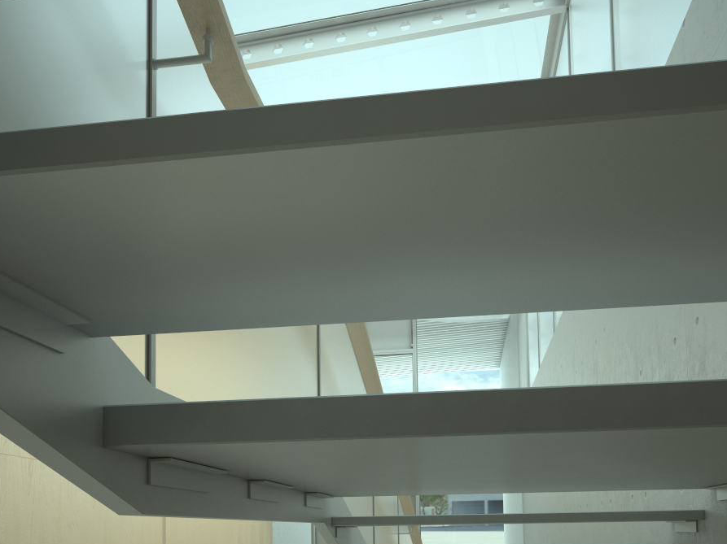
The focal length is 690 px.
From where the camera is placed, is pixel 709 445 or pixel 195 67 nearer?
pixel 709 445

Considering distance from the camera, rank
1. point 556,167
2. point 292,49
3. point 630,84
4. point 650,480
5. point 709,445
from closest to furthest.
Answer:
point 630,84, point 556,167, point 709,445, point 650,480, point 292,49

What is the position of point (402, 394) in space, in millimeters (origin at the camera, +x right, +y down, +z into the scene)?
(60, 183, 1062)

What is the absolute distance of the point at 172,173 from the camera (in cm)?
67

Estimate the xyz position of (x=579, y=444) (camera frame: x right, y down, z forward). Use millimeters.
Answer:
(370, 284, 1149)

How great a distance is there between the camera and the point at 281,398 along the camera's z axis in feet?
3.58

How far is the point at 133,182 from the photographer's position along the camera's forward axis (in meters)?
0.68

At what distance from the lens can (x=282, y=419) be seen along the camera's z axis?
1077 millimetres

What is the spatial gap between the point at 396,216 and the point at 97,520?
6.99 metres

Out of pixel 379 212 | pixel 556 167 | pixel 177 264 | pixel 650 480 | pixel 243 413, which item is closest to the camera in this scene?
pixel 556 167

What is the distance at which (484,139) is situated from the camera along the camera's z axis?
24.4 inches

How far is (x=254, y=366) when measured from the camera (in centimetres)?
203

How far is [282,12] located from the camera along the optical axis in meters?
7.21

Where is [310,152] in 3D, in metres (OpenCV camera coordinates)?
(-0.04, -0.09, 0.64)

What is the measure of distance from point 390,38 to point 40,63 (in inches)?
251

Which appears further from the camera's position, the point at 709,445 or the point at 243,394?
the point at 243,394

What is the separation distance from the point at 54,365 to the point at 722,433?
1016 mm

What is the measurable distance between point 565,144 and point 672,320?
9.32 ft

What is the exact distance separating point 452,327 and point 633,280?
12475mm

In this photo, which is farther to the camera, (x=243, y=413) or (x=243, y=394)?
(x=243, y=394)

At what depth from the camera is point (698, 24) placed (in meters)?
3.08

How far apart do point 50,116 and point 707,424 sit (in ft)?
3.55

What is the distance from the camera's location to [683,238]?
80cm
